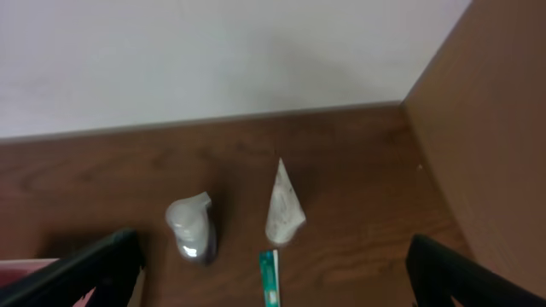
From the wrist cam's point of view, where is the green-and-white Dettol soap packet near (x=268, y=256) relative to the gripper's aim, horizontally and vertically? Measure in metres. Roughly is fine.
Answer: Left 0.01 m and down 0.28 m
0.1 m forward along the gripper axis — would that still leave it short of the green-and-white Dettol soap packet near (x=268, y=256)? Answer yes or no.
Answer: Yes
